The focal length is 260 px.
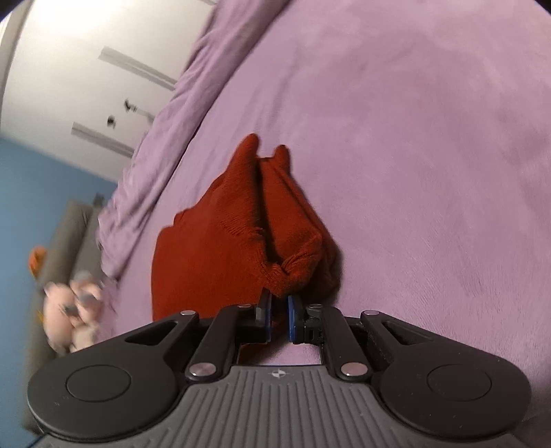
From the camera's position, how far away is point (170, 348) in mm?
64

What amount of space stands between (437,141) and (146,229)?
3.040ft

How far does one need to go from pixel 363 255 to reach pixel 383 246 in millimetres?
14

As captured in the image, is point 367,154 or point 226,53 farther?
point 226,53

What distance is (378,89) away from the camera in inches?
7.09

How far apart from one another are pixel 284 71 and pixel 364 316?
39.7 centimetres

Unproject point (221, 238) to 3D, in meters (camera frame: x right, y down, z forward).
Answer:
(-0.047, 0.000, 0.202)

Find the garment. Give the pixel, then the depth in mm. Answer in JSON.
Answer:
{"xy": [240, 237], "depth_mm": 185}

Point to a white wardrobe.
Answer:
(86, 69)

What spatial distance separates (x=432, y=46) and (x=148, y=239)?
2.732 feet

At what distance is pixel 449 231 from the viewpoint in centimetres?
11.1

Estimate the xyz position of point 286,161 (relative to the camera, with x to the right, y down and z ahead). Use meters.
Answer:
(0.006, -0.074, 0.244)

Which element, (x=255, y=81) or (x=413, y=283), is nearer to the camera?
(x=413, y=283)

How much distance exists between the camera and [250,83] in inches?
18.64

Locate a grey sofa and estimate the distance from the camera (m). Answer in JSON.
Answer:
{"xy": [69, 234], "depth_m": 1.373}

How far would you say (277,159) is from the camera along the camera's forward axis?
0.247m

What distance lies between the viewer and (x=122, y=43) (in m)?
1.300

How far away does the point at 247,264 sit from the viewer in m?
0.174

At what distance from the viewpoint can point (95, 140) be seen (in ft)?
5.945

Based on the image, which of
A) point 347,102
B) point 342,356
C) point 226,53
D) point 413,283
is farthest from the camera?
point 226,53
